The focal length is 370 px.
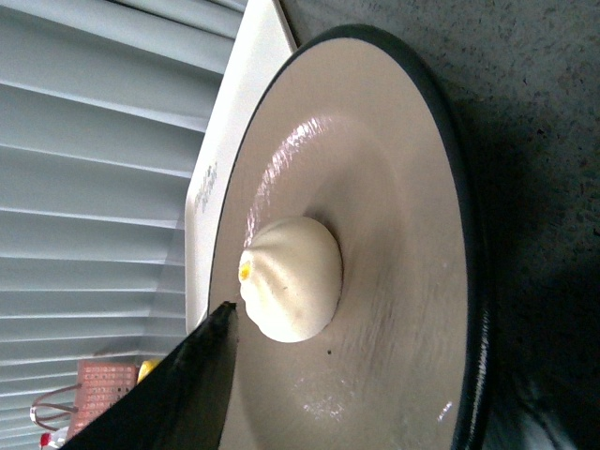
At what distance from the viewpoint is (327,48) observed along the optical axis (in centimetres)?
15.1

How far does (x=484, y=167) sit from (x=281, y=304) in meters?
0.09

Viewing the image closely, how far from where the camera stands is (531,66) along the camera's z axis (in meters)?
0.12

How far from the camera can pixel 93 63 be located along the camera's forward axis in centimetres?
51.3

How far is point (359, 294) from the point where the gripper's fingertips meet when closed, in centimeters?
5.7

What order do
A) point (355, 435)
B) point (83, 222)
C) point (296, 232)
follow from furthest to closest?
1. point (83, 222)
2. point (296, 232)
3. point (355, 435)

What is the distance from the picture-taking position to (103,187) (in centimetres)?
69.6

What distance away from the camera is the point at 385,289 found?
13.7 cm

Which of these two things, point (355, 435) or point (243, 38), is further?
point (243, 38)

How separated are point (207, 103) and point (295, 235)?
19.16 inches

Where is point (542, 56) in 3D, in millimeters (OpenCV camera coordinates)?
(78, -56, 119)

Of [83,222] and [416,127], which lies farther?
[83,222]

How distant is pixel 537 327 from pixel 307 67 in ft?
0.44

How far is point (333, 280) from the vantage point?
15.8cm

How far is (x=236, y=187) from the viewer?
0.26 m

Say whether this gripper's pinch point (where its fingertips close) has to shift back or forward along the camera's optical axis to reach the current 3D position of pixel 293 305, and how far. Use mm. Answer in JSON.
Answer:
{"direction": "forward", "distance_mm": 55}

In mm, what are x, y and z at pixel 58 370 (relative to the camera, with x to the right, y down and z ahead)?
(-775, 454, 1186)

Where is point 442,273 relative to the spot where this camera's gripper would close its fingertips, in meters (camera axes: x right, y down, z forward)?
(0.028, -0.012, -0.008)

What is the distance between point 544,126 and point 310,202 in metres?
0.11

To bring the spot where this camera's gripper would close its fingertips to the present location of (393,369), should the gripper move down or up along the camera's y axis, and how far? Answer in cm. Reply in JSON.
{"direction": "down", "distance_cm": 2.5}

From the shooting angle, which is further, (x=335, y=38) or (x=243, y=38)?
(x=243, y=38)

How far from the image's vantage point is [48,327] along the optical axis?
985 millimetres

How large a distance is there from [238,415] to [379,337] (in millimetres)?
124

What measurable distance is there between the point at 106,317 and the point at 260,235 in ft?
3.32

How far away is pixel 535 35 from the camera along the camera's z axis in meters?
0.12

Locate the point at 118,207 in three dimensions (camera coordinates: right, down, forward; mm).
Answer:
(-350, -42, 716)

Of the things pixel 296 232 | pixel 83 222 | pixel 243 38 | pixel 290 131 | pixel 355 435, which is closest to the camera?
pixel 355 435
